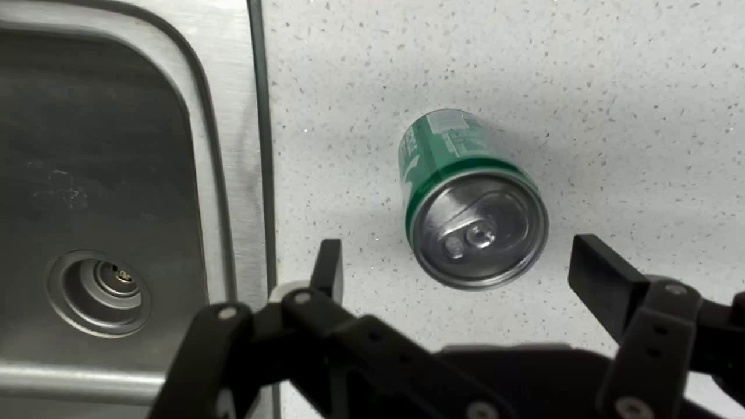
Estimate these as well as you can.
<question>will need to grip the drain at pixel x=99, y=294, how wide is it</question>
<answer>11.4 centimetres.</answer>
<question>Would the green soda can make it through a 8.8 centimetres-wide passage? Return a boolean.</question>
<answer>True</answer>
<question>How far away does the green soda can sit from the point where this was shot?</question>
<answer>17.0 centimetres.</answer>
